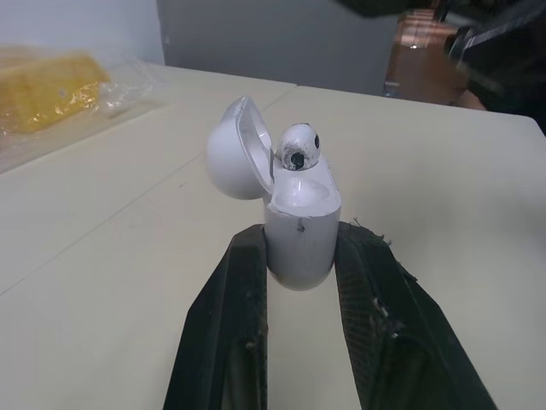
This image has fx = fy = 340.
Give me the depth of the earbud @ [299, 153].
8.7 cm, roughly.
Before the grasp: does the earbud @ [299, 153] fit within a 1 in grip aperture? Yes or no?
Yes
